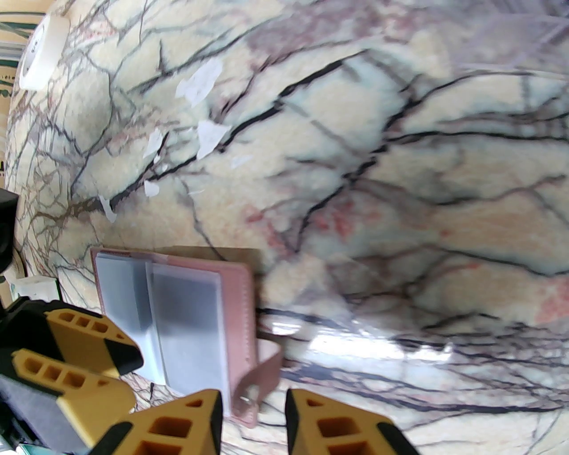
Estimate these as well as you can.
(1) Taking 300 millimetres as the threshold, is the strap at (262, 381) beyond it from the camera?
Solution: No
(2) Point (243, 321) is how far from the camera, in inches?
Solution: 5.7 inches
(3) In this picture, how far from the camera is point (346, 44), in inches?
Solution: 4.4 inches
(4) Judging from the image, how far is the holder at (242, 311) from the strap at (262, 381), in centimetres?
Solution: 4.1 centimetres
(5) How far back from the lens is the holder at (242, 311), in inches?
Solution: 5.7 inches
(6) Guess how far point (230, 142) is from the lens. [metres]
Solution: 0.149 metres
